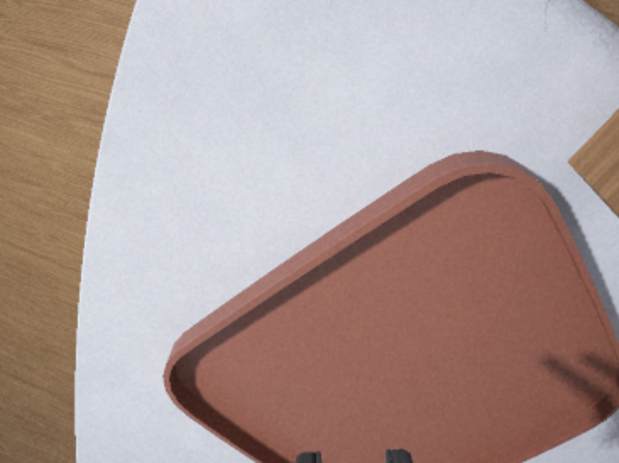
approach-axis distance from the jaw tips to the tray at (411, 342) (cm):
12
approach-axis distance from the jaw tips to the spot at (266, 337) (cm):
12
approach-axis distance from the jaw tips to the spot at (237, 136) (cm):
13
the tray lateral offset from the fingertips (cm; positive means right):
4
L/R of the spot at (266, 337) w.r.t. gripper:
left
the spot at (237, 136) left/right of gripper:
left
